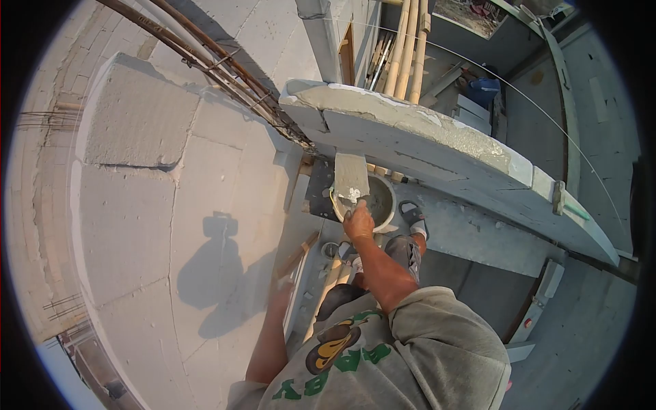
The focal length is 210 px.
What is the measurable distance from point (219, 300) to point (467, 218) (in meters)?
1.305

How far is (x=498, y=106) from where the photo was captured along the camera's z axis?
8.731 ft

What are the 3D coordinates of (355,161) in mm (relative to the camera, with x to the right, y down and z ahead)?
(77, -132, 571)

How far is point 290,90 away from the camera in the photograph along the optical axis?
43.4 centimetres

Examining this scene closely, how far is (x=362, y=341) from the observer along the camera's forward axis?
24.8 centimetres

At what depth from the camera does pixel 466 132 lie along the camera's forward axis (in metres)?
0.386

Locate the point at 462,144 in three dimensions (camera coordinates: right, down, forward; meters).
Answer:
(0.308, -0.148, 0.391)

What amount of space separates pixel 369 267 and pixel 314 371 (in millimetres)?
262

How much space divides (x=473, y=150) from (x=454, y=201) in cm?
80.1

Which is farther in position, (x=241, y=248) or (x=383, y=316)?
(x=241, y=248)

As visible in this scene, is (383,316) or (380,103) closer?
(383,316)

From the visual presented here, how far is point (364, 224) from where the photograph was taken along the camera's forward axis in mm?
560

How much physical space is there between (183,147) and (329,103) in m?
0.314

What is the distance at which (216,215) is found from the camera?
18.37 inches

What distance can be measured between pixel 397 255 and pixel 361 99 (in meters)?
0.479

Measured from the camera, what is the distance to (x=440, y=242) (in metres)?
1.082

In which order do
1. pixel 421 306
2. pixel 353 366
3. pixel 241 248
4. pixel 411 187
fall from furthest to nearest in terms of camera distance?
1. pixel 411 187
2. pixel 241 248
3. pixel 421 306
4. pixel 353 366

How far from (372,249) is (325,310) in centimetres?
38.8

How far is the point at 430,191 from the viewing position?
3.591 ft

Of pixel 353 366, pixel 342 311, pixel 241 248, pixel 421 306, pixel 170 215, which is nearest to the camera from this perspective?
pixel 353 366

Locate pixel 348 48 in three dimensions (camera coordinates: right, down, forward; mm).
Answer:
(169, -1298, 1316)

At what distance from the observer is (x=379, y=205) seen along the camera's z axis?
103.3 cm

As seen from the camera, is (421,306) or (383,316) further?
(383,316)
